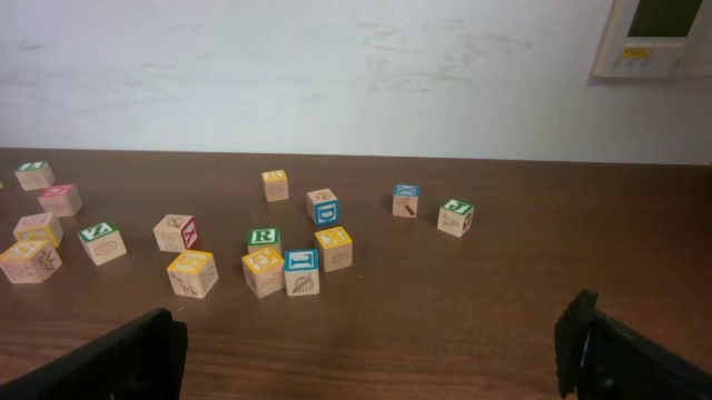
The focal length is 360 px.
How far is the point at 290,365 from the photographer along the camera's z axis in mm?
276

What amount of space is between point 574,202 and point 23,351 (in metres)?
0.621

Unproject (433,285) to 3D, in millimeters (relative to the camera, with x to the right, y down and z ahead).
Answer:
(79, 85, 356)

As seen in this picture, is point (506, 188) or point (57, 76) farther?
point (57, 76)

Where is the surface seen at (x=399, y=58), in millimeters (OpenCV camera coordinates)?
(74, -220, 565)

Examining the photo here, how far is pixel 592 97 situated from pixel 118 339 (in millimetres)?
691

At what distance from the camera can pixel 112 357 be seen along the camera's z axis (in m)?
0.067

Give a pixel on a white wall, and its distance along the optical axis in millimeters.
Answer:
[333,67], 576 millimeters

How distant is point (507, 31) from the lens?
1.768 feet

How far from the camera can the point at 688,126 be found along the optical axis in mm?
588

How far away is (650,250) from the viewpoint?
0.407 metres

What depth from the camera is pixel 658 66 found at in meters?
0.523

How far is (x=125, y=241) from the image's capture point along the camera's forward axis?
415mm

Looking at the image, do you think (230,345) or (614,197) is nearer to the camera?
(230,345)

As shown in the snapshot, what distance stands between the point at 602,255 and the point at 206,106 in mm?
611

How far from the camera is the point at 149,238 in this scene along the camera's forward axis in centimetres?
42.2

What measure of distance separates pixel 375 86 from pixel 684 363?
1.855ft

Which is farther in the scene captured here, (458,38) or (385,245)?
(458,38)
